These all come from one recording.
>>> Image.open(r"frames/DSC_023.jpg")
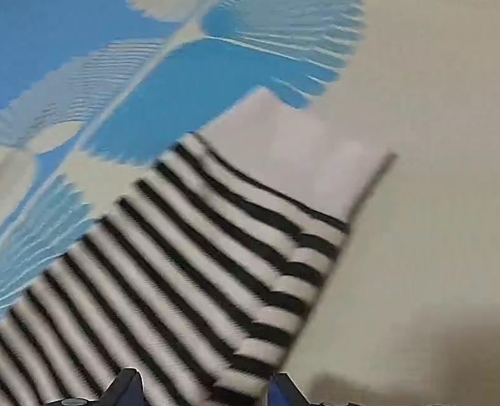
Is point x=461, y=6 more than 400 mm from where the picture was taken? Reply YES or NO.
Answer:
NO.
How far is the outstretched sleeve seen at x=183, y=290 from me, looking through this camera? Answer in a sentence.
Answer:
It's about 234 mm away.
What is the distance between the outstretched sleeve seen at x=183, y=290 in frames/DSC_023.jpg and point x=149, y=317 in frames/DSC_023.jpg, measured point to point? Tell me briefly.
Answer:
Looks like 22 mm.
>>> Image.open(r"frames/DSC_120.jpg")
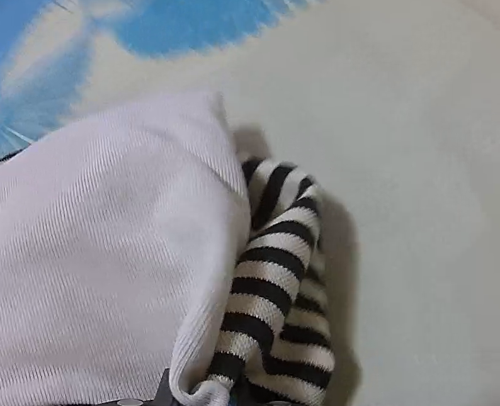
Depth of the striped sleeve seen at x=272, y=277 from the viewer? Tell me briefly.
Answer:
Maybe 142 mm.
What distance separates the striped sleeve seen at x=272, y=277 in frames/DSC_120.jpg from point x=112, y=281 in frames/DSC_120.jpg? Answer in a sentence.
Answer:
They're about 54 mm apart.
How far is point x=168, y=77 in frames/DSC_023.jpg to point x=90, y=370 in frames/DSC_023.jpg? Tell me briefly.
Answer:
Straight line: 225 mm.
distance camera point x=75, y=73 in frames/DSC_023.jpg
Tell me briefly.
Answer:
Maybe 406 mm.
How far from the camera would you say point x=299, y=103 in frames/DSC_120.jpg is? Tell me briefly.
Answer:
Close to 280 mm.
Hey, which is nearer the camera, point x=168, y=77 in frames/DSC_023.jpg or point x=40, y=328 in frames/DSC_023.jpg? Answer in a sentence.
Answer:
It's point x=40, y=328 in frames/DSC_023.jpg.
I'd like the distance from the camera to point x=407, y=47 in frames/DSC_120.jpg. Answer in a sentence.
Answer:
Point x=407, y=47 in frames/DSC_120.jpg sits about 273 mm away.
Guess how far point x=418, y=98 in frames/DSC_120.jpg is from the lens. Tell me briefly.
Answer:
Depth: 250 mm.
